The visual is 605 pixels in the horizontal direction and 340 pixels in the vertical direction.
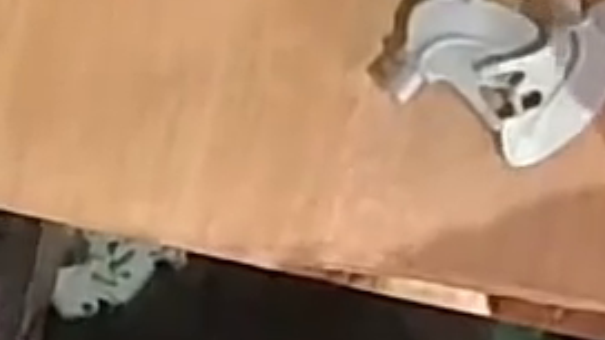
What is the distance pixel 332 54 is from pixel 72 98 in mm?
74

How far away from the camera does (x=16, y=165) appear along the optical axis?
388 millimetres

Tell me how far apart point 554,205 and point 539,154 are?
0.61 inches

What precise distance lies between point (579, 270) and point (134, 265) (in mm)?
377

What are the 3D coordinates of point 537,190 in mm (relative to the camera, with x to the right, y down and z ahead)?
(66, 5, 409)

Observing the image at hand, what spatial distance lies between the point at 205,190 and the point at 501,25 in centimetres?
9.4

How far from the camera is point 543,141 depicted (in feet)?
1.331

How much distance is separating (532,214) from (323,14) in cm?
8.3

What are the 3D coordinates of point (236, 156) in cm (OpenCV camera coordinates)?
(-1.8, -0.4, 39.6)

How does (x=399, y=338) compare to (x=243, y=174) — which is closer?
(x=243, y=174)

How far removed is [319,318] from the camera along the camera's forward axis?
0.788 meters

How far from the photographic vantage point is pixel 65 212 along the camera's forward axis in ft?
1.280

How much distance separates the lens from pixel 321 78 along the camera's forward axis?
39.7 centimetres

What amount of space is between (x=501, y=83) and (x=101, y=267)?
38.4 cm

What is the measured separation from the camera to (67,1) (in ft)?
1.263

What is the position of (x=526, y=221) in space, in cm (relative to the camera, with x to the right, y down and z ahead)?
(6.3, 1.4, 41.1)

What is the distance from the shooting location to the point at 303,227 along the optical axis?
402 mm

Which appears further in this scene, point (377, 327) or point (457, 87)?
point (377, 327)

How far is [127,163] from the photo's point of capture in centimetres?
39.2

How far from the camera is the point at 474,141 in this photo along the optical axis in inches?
15.90
